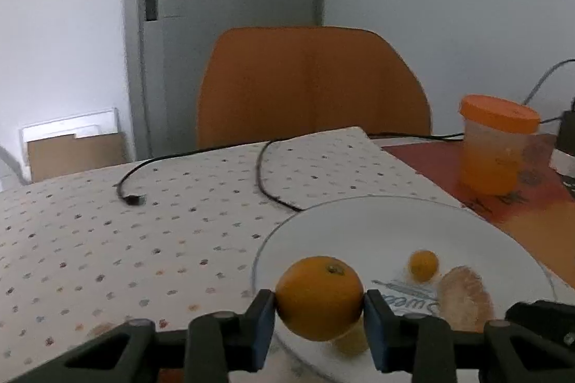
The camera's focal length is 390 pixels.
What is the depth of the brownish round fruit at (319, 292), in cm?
16.1
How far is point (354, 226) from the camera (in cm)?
31.7
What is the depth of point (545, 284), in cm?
24.0
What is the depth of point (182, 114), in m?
1.585
